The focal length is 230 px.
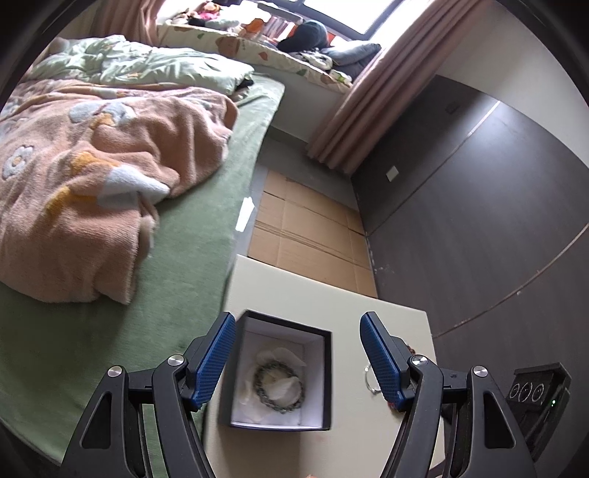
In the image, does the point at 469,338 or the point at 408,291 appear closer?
the point at 469,338

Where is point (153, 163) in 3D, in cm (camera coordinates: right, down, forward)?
(-20.0, -12.9, 25.3)

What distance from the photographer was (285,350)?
0.243 meters

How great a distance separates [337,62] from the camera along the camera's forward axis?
1209mm

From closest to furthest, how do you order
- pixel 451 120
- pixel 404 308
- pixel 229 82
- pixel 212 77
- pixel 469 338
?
pixel 404 308 < pixel 212 77 < pixel 229 82 < pixel 469 338 < pixel 451 120

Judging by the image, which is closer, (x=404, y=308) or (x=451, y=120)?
(x=404, y=308)

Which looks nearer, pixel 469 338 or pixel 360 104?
pixel 469 338

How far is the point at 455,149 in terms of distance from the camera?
84.3 cm

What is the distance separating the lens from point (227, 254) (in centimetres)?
31.1

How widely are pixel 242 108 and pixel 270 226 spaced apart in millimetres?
544

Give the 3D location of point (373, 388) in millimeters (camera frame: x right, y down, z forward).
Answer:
(119, 204, 293)

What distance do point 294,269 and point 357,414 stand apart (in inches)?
28.67

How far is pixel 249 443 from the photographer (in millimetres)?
178

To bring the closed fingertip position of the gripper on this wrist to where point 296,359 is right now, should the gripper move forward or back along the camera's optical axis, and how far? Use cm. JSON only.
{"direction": "forward", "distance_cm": 11.4}

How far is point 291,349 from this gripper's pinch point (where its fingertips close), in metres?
0.152

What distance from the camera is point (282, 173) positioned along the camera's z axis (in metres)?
1.346

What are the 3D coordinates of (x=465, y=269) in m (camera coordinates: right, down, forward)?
(0.646, 0.053, 0.690)

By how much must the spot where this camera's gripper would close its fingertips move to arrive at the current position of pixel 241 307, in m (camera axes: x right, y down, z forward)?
(-0.069, 0.030, 0.144)

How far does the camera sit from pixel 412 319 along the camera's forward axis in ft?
1.398

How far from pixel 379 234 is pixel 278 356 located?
1.156 m

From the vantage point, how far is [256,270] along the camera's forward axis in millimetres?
316

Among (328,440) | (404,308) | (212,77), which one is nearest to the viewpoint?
(328,440)

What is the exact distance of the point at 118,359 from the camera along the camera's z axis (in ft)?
0.530

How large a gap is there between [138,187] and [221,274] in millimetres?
157

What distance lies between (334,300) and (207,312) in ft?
0.648

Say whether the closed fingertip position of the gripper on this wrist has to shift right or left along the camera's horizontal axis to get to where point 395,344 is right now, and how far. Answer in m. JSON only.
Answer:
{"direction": "right", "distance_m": 0.042}

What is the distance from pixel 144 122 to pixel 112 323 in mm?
291
